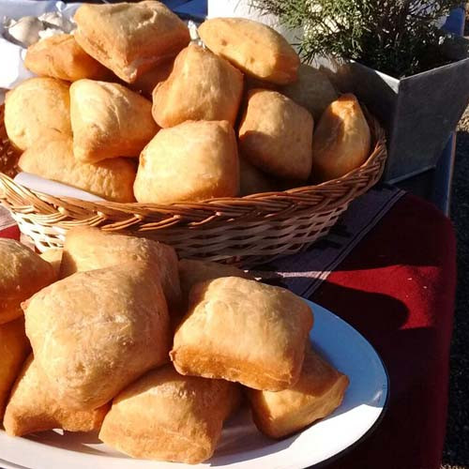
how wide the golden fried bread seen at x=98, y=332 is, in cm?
That'd be about 8.5cm.
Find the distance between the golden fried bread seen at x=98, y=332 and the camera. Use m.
Roughly 0.552m.
